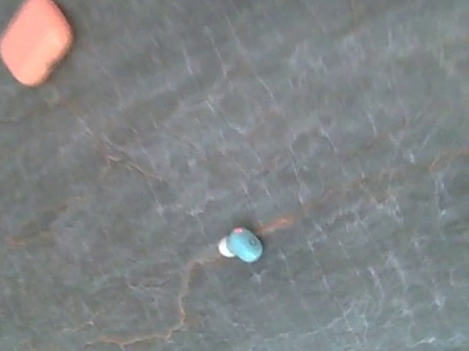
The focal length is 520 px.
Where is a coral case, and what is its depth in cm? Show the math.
Pixel: (35, 40)
Opposite edges: (10, 72), (61, 8)
Span in pixels = sqrt((61 - 10)^2 + (72 - 8)^2) = 82 px
True span: about 6.0 cm
Distance = focal length * true span / span in pixels = 520 * 6.0 / 82 = 38.0 cm
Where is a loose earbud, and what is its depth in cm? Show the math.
Pixel: (239, 247)
Opposite edges: (221, 239), (264, 250)
Span in pixels = sqrt((264 - 221)^2 + (250 - 239)^2) = 44 px
True span: about 2.7 cm
Distance = focal length * true span / span in pixels = 520 * 2.7 / 44 = 31.9 cm
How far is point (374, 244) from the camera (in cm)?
27.7
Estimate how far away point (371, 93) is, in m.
0.271
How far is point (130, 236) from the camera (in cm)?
35.7
